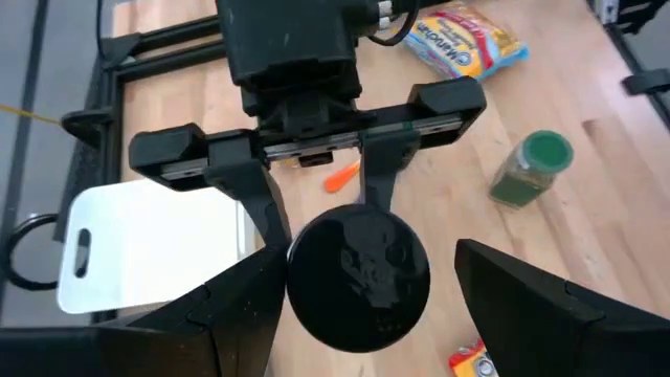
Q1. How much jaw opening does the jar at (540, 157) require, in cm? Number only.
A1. 4.8

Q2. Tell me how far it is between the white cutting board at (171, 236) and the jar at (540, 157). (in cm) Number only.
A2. 38.8

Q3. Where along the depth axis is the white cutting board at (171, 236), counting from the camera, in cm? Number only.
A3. 37.5

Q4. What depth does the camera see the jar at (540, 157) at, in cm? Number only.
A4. 31.5

